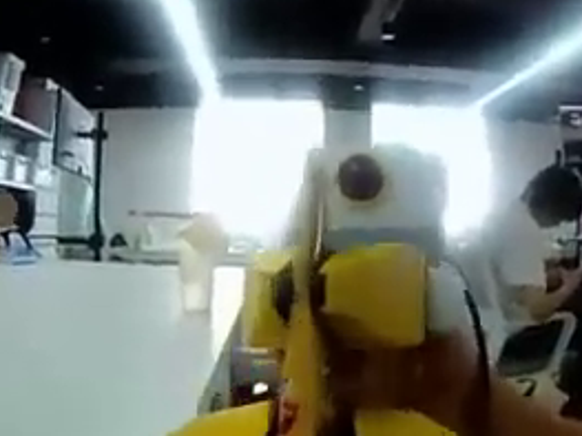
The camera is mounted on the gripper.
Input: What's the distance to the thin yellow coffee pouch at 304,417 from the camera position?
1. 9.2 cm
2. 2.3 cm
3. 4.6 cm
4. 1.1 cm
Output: 1
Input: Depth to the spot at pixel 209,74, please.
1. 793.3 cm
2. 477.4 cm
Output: 2
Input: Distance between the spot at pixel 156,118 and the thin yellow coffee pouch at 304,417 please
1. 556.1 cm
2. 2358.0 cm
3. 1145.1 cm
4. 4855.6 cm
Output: 1
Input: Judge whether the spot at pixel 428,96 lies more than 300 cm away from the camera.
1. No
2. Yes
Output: 2
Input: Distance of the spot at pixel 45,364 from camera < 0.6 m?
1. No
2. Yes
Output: 2
